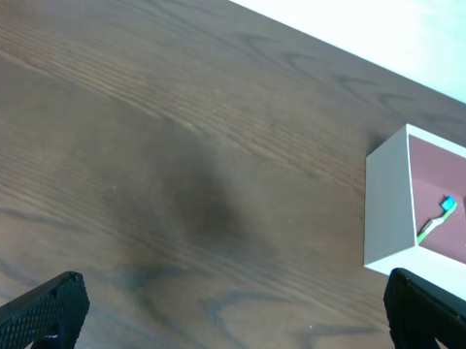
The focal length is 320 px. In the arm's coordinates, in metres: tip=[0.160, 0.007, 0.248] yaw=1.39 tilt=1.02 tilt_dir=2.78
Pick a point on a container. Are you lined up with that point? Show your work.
Container: at (386, 207)
Spot straight below the gripper: (151, 338)
Error right in the picture ≈ 0.282 m
Error up in the picture ≈ 0.158 m
Picture right, in the arm's axes = (cos(yaw), sin(yaw)) = (cos(1.39), sin(1.39)) = (0.180, 0.984)
Picture up, in the arm's axes = (-sin(yaw), cos(yaw)) = (-0.984, 0.180)
Move = error right * picture right + error up * picture up = 0.282 * (0.180, 0.984) + 0.158 * (-0.984, 0.180) = (-0.105, 0.306) m
New position = tip + move = (0.160, 0.007) + (-0.105, 0.306) = (0.055, 0.313) m
Distance to move = sqrt((-0.105)^2 + 0.306^2) = 0.324 m
Lined up (within 0.02 m)? 0.324 >= 0.02, so no
